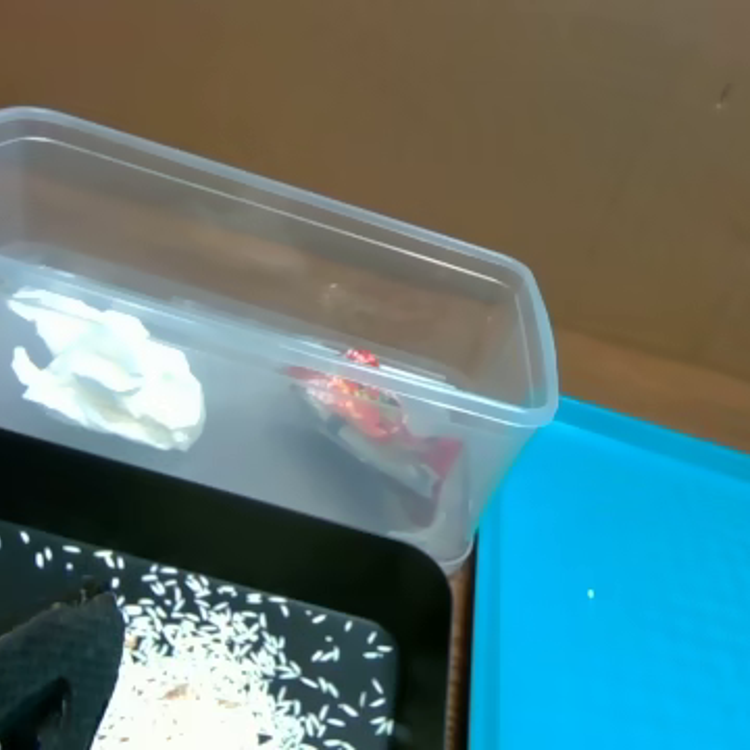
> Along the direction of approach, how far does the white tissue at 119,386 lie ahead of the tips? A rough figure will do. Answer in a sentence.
Looking down the gripper's axis, the fingertips are behind the white tissue at 119,386 by 0.17 meters.
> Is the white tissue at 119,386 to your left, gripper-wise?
Yes.
